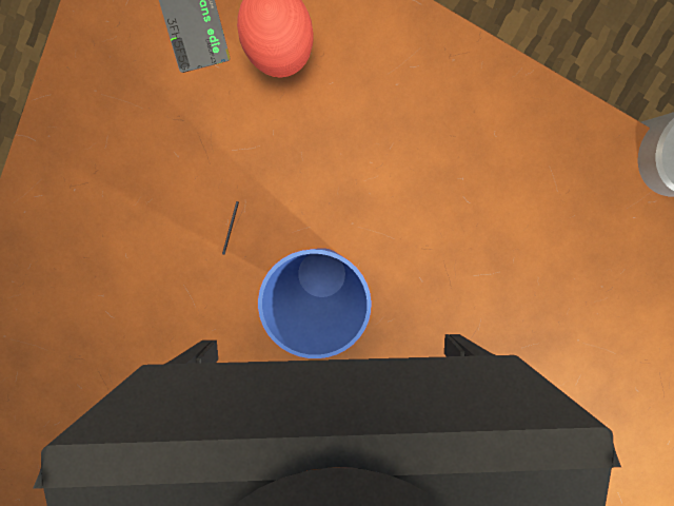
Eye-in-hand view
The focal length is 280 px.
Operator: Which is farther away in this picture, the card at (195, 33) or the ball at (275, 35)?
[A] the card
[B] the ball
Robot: A
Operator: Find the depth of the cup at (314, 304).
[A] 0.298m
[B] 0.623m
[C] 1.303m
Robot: A
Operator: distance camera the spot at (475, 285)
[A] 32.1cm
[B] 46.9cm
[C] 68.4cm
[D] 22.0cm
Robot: A
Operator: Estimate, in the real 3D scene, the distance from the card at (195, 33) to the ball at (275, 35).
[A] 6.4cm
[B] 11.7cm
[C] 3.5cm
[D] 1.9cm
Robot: B
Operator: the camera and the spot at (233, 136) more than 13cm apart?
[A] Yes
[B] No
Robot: A
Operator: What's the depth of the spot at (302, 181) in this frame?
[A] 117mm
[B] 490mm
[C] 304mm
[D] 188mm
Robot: C
